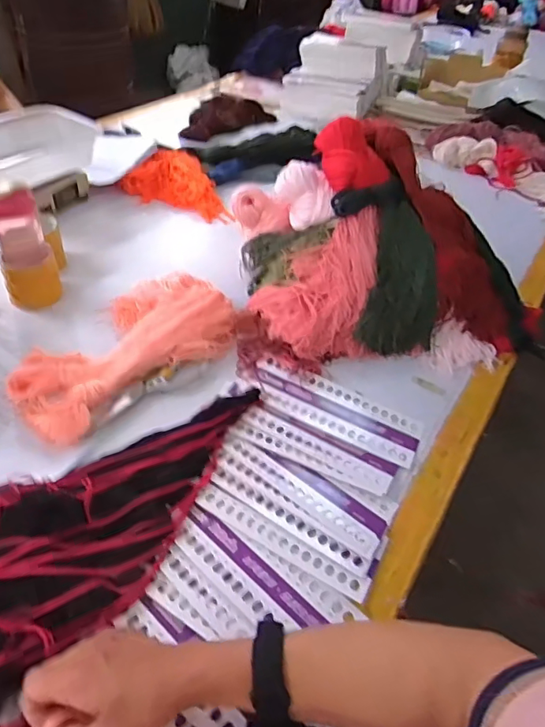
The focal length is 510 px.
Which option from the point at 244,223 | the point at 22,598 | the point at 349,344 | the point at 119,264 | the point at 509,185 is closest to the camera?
the point at 22,598

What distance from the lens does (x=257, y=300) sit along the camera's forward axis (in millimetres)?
779

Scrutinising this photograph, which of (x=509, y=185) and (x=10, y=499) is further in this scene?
(x=509, y=185)

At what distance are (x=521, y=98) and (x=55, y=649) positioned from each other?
1.958 m

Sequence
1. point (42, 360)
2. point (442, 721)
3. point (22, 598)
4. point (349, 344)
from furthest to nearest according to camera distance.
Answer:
point (349, 344)
point (42, 360)
point (22, 598)
point (442, 721)

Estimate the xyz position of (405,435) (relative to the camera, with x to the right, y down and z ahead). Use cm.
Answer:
(17.1, 9.2, 69.2)

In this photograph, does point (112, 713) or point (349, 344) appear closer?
point (112, 713)

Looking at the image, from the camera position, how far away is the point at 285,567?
54.2 centimetres

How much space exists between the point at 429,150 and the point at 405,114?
8.33 inches

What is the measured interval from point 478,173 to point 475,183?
0.296 feet

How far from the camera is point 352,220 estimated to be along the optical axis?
75.3cm

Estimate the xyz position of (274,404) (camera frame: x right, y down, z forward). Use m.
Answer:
(0.000, 0.053, 0.699)

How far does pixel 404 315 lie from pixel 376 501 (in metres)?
0.279

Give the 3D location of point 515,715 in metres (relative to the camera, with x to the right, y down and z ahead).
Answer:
(0.139, 0.202, 0.320)

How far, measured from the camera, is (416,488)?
2.079ft

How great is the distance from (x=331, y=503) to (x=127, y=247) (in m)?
0.661

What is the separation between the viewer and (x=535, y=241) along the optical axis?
1.213 metres

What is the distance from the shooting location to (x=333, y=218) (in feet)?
2.499

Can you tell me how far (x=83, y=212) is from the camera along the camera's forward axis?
3.399 ft

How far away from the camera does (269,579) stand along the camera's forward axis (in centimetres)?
52.9

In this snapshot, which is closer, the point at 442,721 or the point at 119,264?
the point at 442,721

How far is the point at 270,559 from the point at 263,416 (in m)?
0.189

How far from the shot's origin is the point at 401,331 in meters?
0.754
